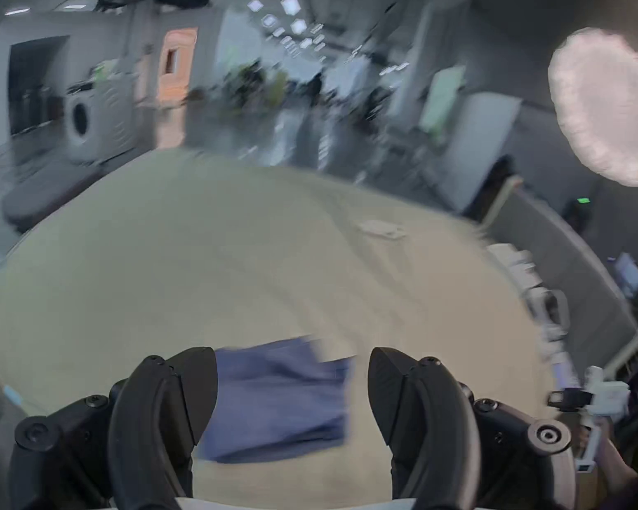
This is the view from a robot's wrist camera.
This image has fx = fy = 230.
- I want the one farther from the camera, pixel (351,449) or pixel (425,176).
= pixel (425,176)
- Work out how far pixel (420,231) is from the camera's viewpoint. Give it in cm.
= 101.9
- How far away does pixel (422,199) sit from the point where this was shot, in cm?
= 339.4
